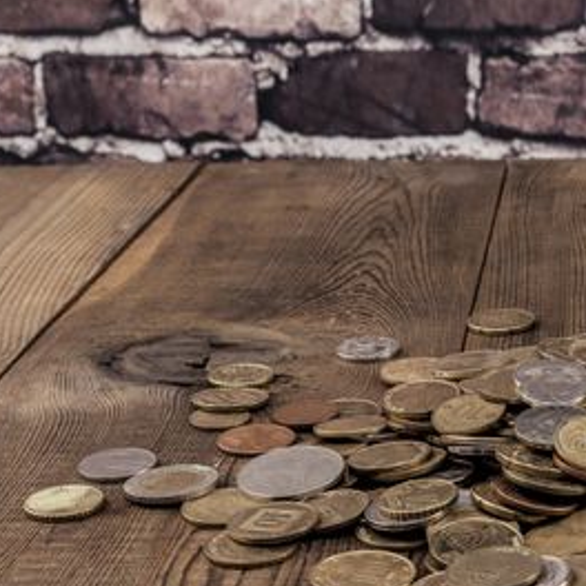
Along the camera's viewing axis, the gold coin at <362, 576> is 64 centimetres out.
